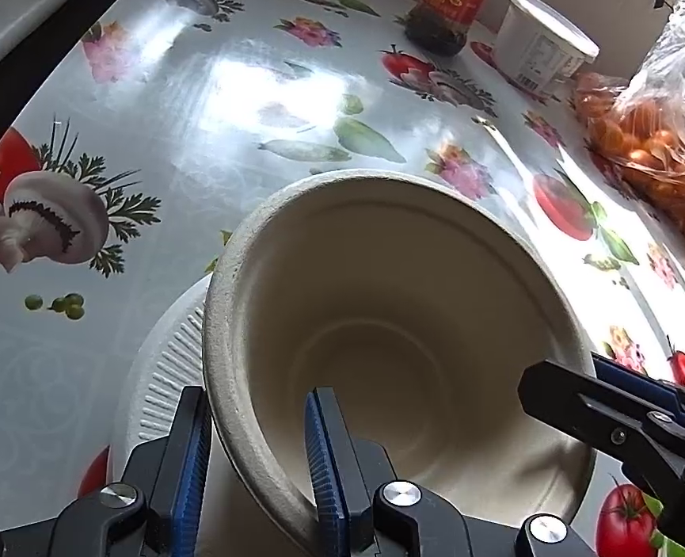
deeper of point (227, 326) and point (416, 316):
Point (416, 316).
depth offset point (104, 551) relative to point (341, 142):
-0.24 metres.
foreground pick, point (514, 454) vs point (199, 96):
Point (514, 454).
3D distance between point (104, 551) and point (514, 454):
0.14 metres.
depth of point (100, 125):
0.23 metres.
